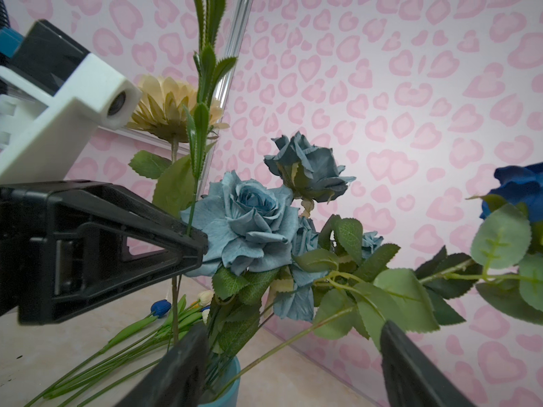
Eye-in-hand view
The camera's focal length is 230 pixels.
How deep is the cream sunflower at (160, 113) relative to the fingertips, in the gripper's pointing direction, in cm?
15.9 cm
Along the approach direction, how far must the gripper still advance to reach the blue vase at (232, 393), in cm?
4.3 cm
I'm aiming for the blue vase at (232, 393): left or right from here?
left
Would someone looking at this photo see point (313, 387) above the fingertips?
no
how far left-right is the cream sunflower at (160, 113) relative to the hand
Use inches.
left 4.6 in
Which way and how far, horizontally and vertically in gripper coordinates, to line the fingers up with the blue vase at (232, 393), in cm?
left 4.9 cm and down 13.1 cm
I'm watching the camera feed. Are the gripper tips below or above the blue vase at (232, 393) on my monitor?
above
